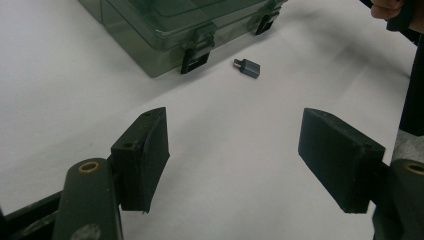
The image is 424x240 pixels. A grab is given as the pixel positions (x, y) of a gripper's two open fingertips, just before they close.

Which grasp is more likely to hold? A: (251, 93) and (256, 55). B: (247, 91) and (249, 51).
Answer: A

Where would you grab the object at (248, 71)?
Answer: [[246, 84], [251, 57]]

